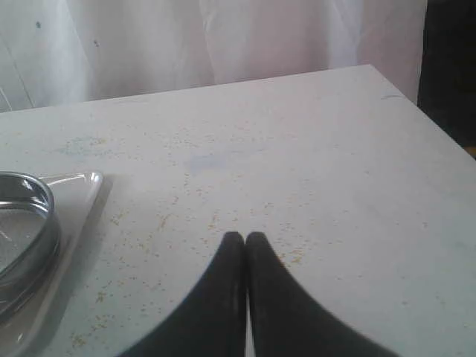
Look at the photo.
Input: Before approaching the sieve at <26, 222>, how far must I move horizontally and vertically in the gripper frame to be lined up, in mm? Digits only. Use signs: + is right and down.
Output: -227, 127
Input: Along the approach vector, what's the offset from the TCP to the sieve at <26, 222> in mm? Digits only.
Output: 256
